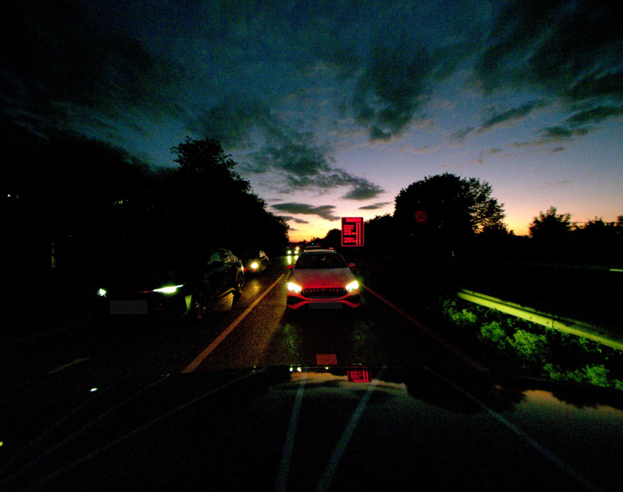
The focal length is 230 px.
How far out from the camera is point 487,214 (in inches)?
1091

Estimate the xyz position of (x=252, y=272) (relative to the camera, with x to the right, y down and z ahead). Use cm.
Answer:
(-320, 141, 1238)

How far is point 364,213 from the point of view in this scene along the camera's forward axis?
26.1 metres

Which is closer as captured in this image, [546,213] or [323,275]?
[323,275]

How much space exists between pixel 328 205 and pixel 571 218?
2888 cm

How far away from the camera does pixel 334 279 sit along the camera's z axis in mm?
5635

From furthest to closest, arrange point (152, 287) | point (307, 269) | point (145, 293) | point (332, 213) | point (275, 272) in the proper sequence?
1. point (332, 213)
2. point (275, 272)
3. point (307, 269)
4. point (152, 287)
5. point (145, 293)

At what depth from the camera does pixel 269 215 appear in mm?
62542

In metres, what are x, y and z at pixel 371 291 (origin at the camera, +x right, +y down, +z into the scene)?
(2.15, 1.64, 8.34)

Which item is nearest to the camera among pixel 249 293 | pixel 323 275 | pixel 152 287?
pixel 152 287

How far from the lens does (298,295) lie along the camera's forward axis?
16.7 ft

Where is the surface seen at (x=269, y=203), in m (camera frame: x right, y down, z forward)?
(-11.32, -11.33, 61.77)

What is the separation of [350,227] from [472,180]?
17.7 meters

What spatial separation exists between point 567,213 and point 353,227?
26697 mm

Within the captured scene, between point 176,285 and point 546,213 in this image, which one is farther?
point 546,213

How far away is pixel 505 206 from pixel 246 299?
3368 centimetres

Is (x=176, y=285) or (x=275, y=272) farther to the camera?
(x=275, y=272)

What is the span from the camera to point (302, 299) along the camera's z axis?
4991 mm

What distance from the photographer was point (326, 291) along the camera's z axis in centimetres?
499

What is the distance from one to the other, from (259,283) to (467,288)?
835cm

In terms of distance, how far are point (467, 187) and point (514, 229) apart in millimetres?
48763

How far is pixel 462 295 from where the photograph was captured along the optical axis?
4.52 meters

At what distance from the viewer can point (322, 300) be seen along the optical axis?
481 cm
